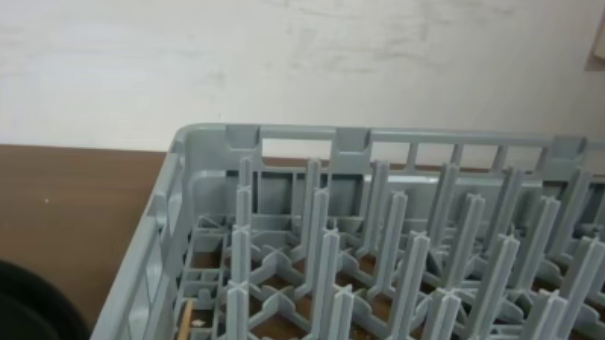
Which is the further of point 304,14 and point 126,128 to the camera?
point 126,128

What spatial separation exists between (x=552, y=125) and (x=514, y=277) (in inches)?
11.63

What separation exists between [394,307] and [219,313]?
0.120 meters

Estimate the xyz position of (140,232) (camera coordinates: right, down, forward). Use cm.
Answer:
(-8.9, 3.4, 26.1)

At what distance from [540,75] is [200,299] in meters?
0.472

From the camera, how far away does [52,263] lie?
0.393 m

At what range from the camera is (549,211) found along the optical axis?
14.85 inches

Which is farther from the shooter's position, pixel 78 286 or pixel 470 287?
pixel 470 287

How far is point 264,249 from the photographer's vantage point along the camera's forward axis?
411mm

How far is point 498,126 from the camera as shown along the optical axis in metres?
0.627

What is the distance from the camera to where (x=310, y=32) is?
1.877ft

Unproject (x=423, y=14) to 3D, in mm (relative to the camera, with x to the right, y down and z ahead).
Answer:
(130, -169, 569)

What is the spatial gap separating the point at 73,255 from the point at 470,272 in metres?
0.339

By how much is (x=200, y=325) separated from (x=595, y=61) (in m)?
0.530

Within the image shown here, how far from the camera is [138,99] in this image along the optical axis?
59.4 cm

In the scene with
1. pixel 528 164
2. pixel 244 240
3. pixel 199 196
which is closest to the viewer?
pixel 244 240

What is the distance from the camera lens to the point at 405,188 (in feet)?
1.510

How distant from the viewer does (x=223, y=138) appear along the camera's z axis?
43.8cm

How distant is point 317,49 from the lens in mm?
580

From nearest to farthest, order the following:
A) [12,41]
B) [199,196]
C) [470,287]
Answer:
[470,287], [199,196], [12,41]

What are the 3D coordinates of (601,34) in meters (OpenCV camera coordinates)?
(0.321, -0.146, 0.581)

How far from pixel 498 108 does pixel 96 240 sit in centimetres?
47.7
